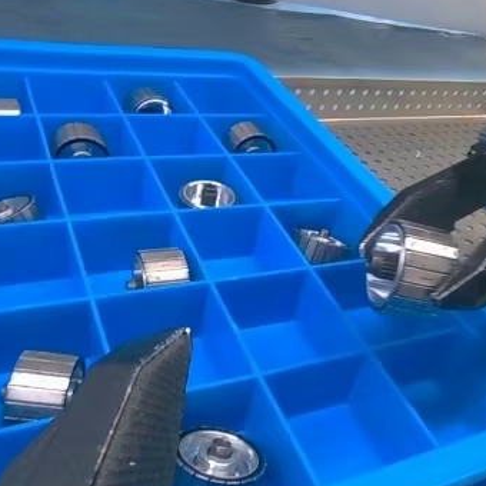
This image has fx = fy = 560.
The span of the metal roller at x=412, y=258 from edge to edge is 3.0 centimeters.
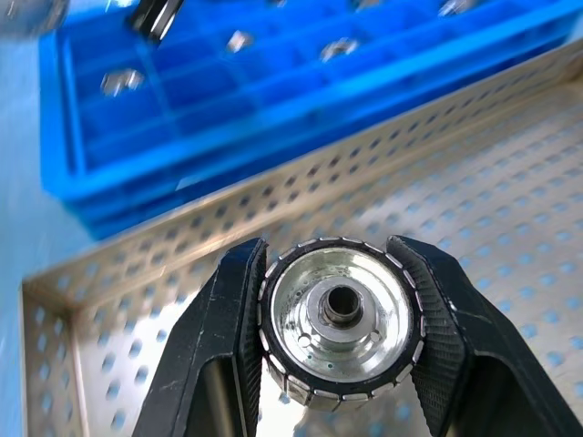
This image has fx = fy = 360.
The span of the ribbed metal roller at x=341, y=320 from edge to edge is 3.4 centimeters.
